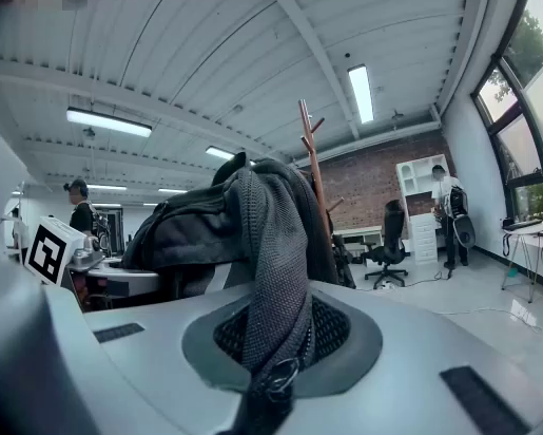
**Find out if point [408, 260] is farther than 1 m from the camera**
Yes

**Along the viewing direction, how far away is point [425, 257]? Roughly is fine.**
~2.0 m

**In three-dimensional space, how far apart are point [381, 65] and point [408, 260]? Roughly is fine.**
~3.3 m

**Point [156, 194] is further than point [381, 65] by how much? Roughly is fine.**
~3.9 m

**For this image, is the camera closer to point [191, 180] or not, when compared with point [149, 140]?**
No

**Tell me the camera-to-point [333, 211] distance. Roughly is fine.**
~3.6 m

